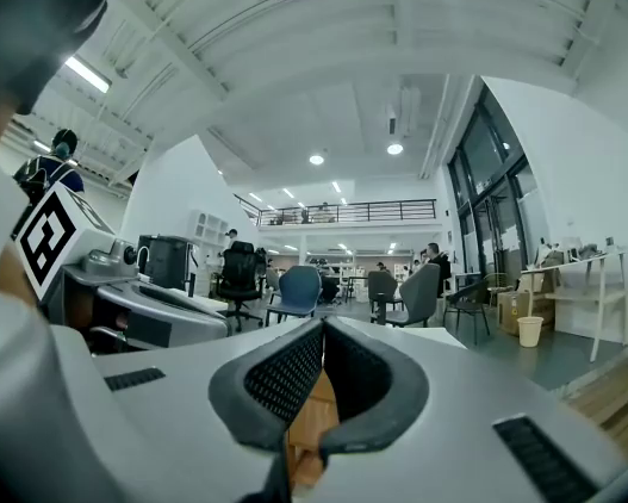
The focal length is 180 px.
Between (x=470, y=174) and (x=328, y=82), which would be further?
(x=470, y=174)

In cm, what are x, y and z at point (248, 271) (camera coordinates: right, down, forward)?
(-96.3, 30.0, 259.7)

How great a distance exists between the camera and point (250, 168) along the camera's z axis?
763.6 centimetres

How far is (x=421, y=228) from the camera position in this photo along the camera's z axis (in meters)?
5.773

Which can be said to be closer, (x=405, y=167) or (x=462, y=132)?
(x=462, y=132)

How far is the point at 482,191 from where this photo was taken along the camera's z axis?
2991mm

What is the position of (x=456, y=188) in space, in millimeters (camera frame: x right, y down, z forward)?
(4569, -1884, 4490)

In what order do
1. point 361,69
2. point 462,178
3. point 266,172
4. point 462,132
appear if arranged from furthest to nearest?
point 266,172 > point 462,178 > point 462,132 > point 361,69

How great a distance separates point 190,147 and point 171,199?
1.300m

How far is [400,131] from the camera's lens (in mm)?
4544

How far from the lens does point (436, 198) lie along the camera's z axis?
18.350ft

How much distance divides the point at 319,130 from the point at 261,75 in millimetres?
4632

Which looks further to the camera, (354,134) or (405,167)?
(405,167)

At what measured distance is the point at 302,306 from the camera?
1715 millimetres

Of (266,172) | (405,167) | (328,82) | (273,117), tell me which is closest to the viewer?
(328,82)

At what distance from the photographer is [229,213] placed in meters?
4.644

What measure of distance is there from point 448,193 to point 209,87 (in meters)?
6.470

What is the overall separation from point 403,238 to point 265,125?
6558 mm

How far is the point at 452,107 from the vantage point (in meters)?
2.891

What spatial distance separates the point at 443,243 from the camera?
521.6cm

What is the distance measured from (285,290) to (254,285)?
0.896 m

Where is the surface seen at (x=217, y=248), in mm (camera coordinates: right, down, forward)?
(-2361, -30, 4157)

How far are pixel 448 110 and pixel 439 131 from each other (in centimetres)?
79.1
